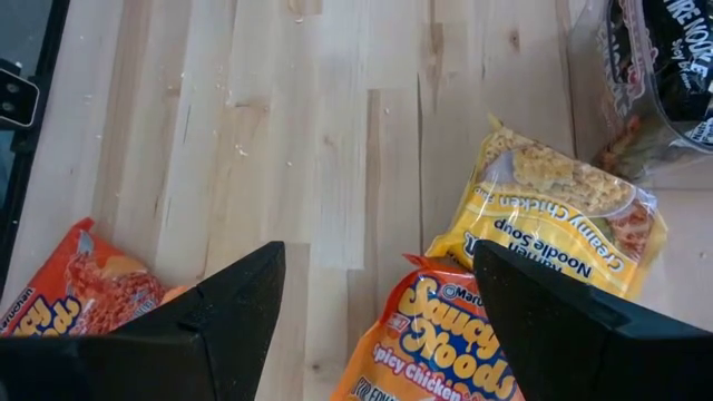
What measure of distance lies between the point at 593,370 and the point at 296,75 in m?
0.32

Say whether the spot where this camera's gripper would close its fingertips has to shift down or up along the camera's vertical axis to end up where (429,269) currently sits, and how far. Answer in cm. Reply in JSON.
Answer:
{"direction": "down", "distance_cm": 3.0}

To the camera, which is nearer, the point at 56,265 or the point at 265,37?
the point at 56,265

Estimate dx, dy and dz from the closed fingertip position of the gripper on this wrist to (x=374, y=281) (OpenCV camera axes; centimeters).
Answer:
(0.7, 4.5, 17.3)

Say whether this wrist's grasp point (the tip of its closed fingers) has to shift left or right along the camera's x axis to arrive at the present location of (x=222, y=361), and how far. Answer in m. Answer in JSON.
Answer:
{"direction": "left", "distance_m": 0.034}

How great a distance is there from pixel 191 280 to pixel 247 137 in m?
0.13

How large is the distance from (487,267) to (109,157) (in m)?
0.36

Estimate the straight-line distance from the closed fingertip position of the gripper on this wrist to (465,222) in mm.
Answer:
157

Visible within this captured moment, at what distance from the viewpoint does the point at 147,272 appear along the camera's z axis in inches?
11.67

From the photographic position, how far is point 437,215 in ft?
0.94

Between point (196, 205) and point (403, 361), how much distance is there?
21.1 cm

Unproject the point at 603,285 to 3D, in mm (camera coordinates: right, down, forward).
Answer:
(164, 57, 235)

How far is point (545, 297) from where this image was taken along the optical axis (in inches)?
2.90

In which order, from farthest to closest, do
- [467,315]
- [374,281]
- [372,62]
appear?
[372,62], [374,281], [467,315]

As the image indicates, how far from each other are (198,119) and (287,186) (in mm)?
109

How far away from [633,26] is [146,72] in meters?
0.39

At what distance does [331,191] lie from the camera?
0.30m

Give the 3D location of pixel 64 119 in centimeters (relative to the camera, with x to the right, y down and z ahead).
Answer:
(-28.1, -7.7, 35.1)

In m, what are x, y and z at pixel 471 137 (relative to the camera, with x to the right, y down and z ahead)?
(0.098, -0.050, 0.297)

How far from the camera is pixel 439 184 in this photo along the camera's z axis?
0.29 m

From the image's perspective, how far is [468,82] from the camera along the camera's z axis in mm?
307

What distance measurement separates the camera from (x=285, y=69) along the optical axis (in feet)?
1.09

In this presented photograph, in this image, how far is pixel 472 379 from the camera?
0.735 ft

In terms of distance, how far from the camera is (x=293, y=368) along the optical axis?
10.84 inches

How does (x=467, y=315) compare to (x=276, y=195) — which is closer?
(x=467, y=315)

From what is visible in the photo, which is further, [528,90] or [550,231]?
[528,90]

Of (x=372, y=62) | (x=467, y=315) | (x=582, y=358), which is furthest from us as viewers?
(x=372, y=62)
